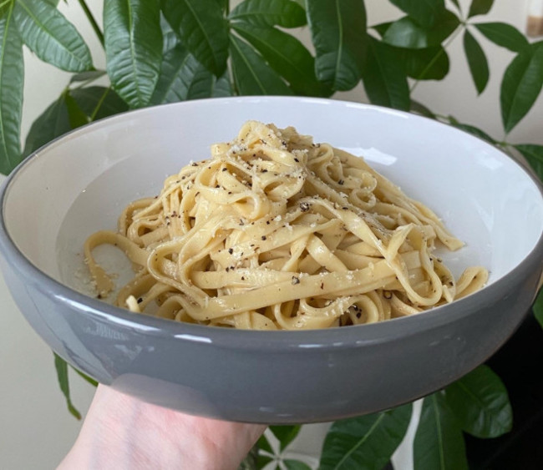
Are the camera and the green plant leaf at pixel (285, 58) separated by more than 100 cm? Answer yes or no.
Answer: No
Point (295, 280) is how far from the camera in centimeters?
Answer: 43.1
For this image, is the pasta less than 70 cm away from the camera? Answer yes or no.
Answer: Yes
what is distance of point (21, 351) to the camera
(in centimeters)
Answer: 73.5
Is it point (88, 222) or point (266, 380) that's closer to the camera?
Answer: point (266, 380)
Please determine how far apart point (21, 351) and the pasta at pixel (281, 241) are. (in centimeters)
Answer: 36.5
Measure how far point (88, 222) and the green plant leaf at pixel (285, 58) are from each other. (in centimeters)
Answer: 15.4
